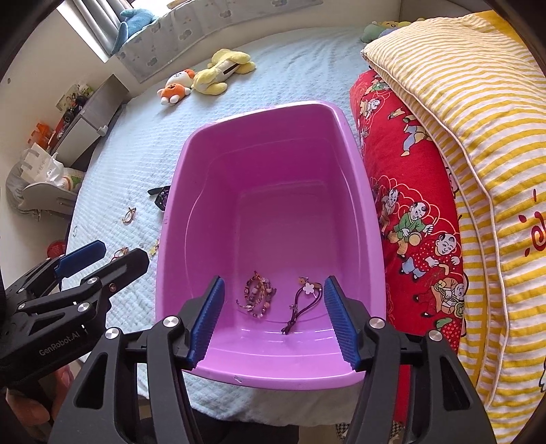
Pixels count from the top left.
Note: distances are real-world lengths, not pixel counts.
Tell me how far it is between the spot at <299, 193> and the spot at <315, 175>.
Best guess: 2.0 in.
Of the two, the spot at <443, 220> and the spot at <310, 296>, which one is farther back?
The spot at <310, 296> is further away.
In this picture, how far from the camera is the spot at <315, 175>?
The camera is 15.9 in from the spot at <315, 175>.
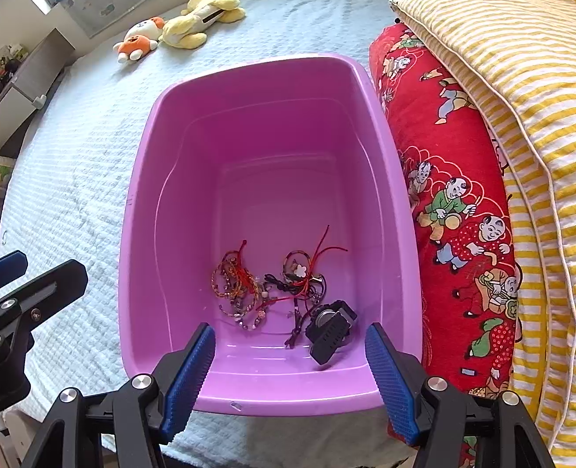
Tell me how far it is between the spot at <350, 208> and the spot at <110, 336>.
Best guess: 18.2 in.
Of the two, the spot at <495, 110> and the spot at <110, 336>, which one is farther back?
The spot at <110, 336> is further away.
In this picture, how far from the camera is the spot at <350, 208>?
The camera is 14.6 in from the spot at <350, 208>.
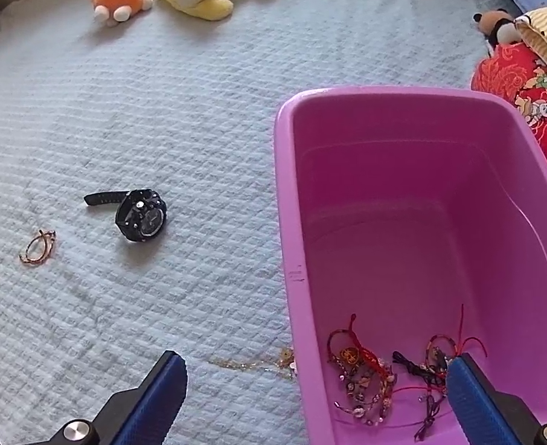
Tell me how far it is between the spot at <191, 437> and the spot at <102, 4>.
Best guess: 31.5 in.
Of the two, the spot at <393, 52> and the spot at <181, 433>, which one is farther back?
The spot at <393, 52> is further away.
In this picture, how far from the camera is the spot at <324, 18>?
The camera is 25.3 in from the spot at <324, 18>.
